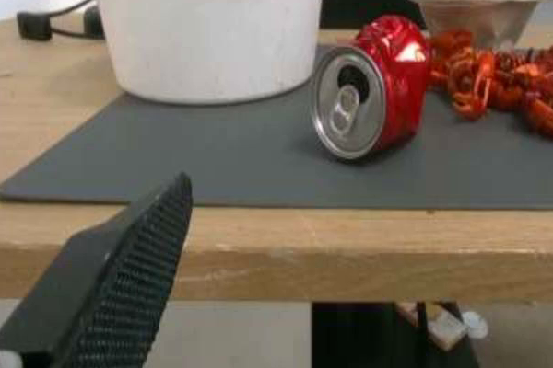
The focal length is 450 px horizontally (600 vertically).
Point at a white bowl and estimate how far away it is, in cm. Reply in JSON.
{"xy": [206, 25], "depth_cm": 34.2}
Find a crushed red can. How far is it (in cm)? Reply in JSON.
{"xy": [370, 83], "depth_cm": 27.0}
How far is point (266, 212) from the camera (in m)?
0.232
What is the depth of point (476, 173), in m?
0.276
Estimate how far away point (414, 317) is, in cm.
129.2
